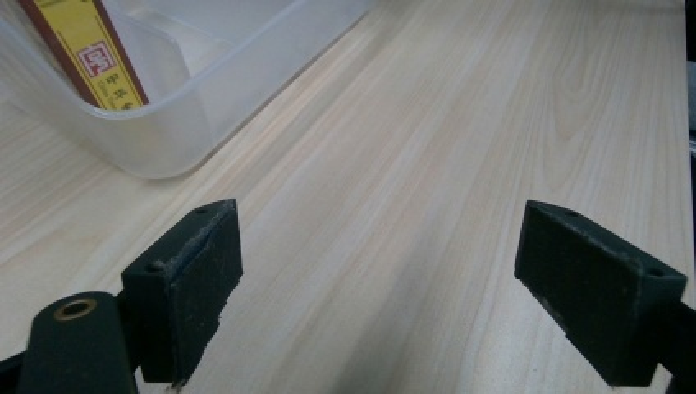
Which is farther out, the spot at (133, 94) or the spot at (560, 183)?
It would be the spot at (560, 183).
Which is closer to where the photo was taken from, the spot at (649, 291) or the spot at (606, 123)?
The spot at (649, 291) is nearer the lens.
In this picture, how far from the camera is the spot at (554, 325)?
It's about 14.5cm away.
